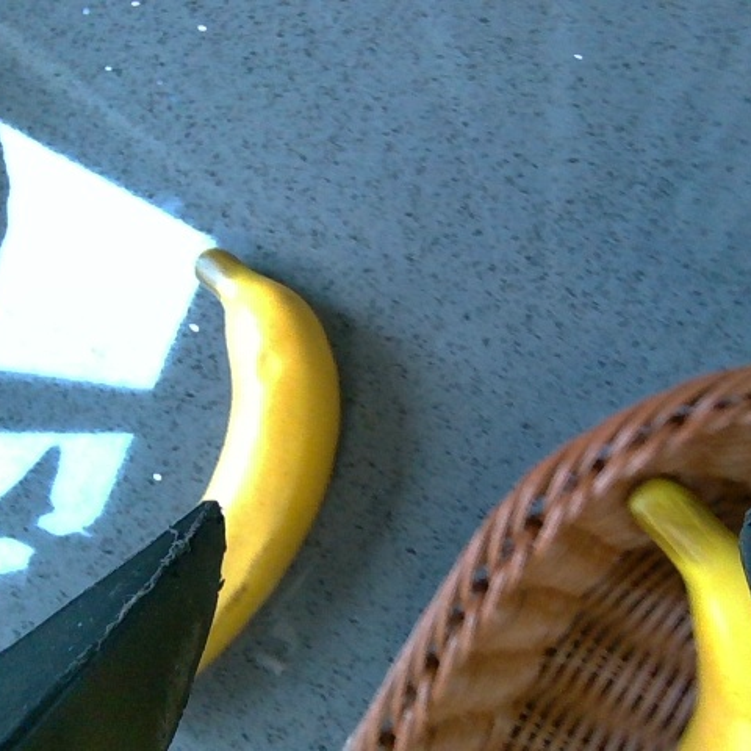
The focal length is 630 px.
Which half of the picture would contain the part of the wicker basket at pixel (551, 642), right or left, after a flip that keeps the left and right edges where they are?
Right.

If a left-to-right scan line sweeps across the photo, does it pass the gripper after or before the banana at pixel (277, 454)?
After.

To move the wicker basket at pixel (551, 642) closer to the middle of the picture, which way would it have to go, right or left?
Left.

